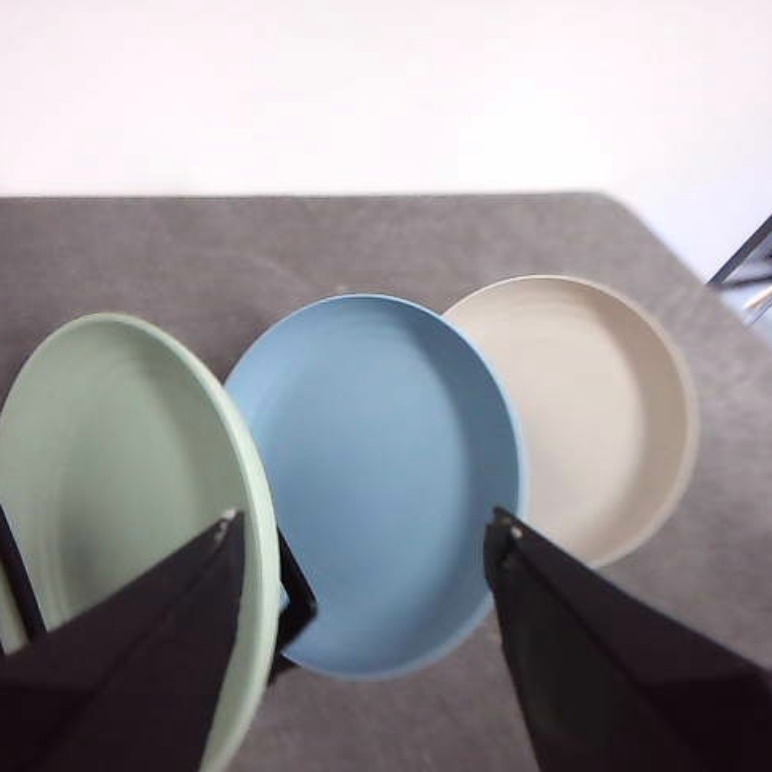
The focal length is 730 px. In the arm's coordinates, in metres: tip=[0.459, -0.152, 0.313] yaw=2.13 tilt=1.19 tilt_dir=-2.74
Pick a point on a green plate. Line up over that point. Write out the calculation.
Green plate: pixel (123, 483)
Going straight down, the gripper lands: below the picture
Offset right in the picture ≈ -0.050 m
Offset up in the picture ≈ 0.131 m
Picture right, in the arm's axes = (cos(yaw), sin(yaw)) = (cos(2.13), sin(2.13)) = (-0.531, 0.848)
Picture up, in the arm's axes = (-sin(yaw), cos(yaw)) = (-0.848, -0.531)
Move = offset right * picture right + offset up * picture up = -0.050 * (-0.531, 0.848) + 0.131 * (-0.848, -0.531) = (-0.085, -0.112) m
Goal = tip + move = (0.459, -0.152) + (-0.085, -0.112) = (0.374, -0.264) m
Length of the move = sqrt((-0.085)^2 + (-0.112)^2) = 0.141 m
Lined up to begin with (within 0.02 m)? 0.141 >= 0.02, so no
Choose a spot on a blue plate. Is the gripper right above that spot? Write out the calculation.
Blue plate: pixel (380, 473)
Going straight down, the gripper lands: below the picture
Offset right in the picture ≈ 0.077 m
Offset up in the picture ≈ 0.176 m
Picture right, in the arm's axes = (cos(yaw), sin(yaw)) = (cos(2.13), sin(2.13)) = (-0.531, 0.848)
Picture up, in the arm's axes = (-sin(yaw), cos(yaw)) = (-0.848, -0.531)
Move = offset right * picture right + offset up * picture up = 0.077 * (-0.531, 0.848) + 0.176 * (-0.848, -0.531) = (-0.190, -0.028) m
Goal = tip + move = (0.459, -0.152) + (-0.190, -0.028) = (0.269, -0.180) m
Length of the move = sqrt((-0.190)^2 + (-0.028)^2) = 0.192 m
Lined up (within 0.02 m)? 0.192 >= 0.02, so no
